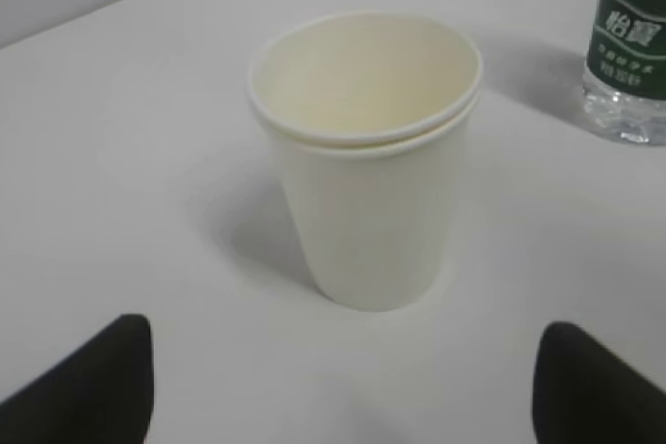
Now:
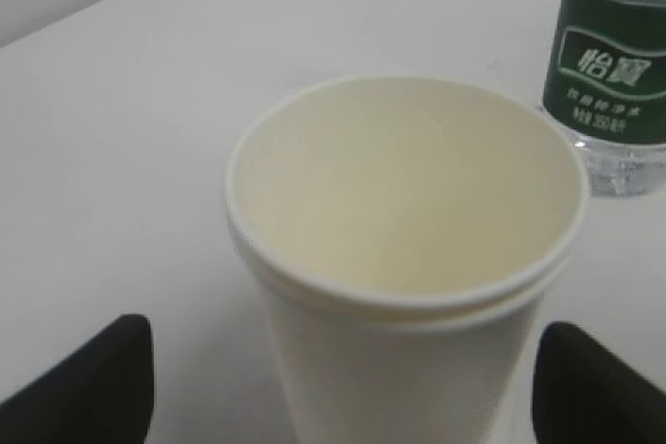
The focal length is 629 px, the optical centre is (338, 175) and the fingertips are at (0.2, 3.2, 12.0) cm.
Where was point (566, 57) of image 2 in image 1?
[600, 16]
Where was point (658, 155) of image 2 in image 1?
out of view
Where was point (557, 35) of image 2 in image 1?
out of view
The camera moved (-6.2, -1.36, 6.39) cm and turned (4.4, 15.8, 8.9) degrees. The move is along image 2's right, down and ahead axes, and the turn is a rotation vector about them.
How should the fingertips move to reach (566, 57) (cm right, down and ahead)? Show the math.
In image 1: (600, 16)
Lens distortion: small
With the camera's turn undone = (600, 16) rotated by (-4.4, -15.8, -8.9) degrees = (390, 53)
Parallax in x = 390 − 566 = -176 px
Pixels from centre = 390 − 338 = 52 px
Depth = (focal length × move right − pixels from centre × move ahead) / parallax = (629 × (-6.2) − 52 × 6.39) / (-176) = (-3899.8 − 332.28) / (-176) = -4232.08 / (-176) = 24.0 cm
Right of the camera = (x − centre x) × depth / focal length = (566 − 338) × 24.0 / 629 = 8.7 cm
Down from the camera = (y − centre y) × depth / focal length = (57 − 175) × 24.0 / 629 = -4.5 cm
Offset = (right, down, depth) − fingertips = (8.7, -4.5, 24.0) − (0.2, 3.2, 12.0) = (8.5, -7.7, 12.0) cm
Between the fingers? no
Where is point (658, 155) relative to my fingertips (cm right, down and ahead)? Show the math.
In image 1: out of view, so can't triangulate
Depth by eye ≈ 24.5 cm
Right of the camera ≈ 12.3 cm
Down from the camera ≈ -0.8 cm
Offset = (right, down, depth) − fingertips = (12.3, -0.8, 24.5) − (0.2, 3.2, 12.0) = (12.1, -4.0, 12.5) cm
Between the fingers? no
